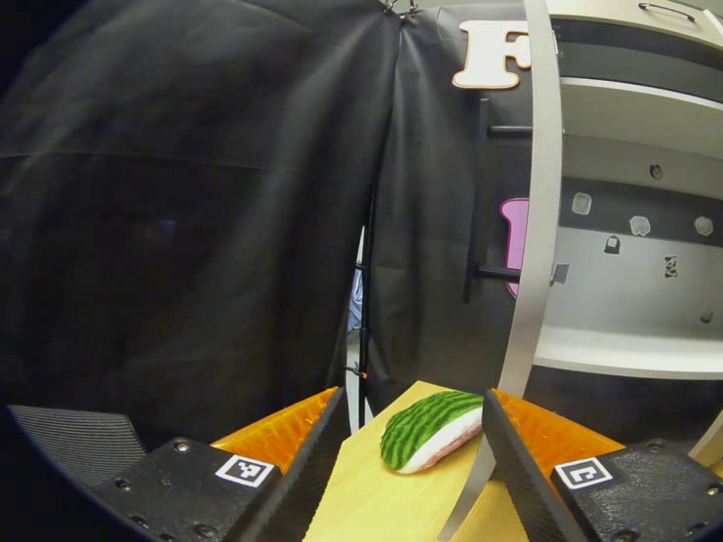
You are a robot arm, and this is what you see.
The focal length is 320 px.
Is the camera closer to the white shelves at pixel (637, 353) than to the toy watermelon slice at pixel (428, 430)? Reply YES or NO.
YES
Give me the depth of the spot at pixel (230, 223). [cm] Leave out the unit.
52.6
I need to know which of the spot at pixel (545, 40) and the spot at pixel (375, 460) is farther from the camera.
spot at pixel (375, 460)
Which one is more distant from the lens: the spot at pixel (534, 163) or the spot at pixel (284, 195)?
spot at pixel (284, 195)
i need the depth for the spot at pixel (345, 237)
[cm] Leave out the unit.
73.4
